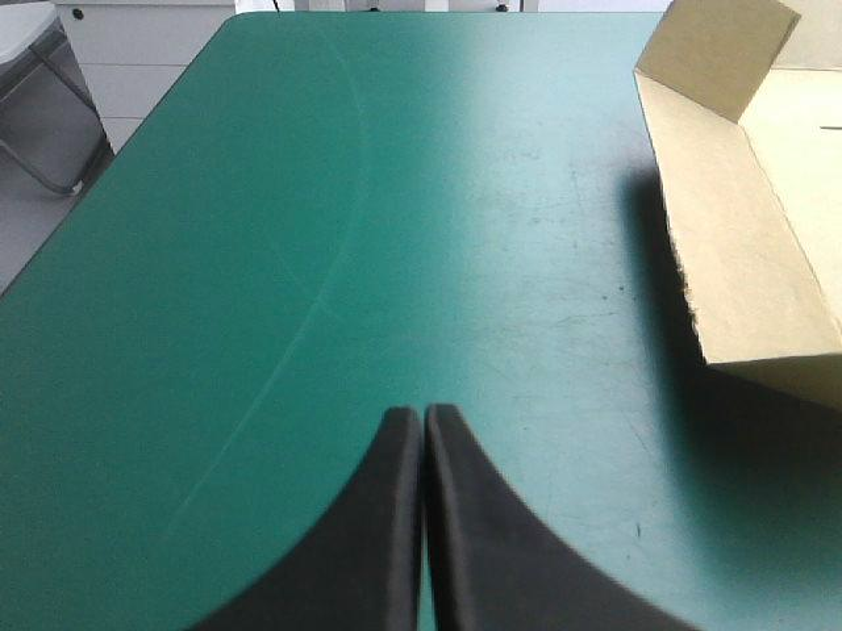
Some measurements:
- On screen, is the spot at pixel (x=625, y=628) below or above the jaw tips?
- below
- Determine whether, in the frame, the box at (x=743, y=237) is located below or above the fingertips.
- above
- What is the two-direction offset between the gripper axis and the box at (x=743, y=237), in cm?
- right: 18.3 cm and down: 3.4 cm
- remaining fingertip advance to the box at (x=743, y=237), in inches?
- approx. 9.8 in
